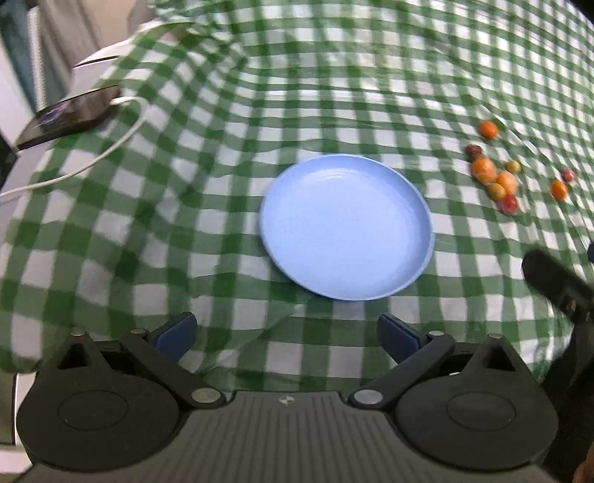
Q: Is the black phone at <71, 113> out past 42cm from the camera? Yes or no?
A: no
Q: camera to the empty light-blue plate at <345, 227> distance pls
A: 31.5cm
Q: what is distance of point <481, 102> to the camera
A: 40.9cm
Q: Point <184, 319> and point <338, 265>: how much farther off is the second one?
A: 17.3cm
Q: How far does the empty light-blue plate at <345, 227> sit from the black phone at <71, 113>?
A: 35.6cm
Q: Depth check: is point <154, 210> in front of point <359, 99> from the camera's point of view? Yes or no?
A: yes
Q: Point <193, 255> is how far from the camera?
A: 29.3cm
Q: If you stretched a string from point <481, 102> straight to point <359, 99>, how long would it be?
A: 27.5cm
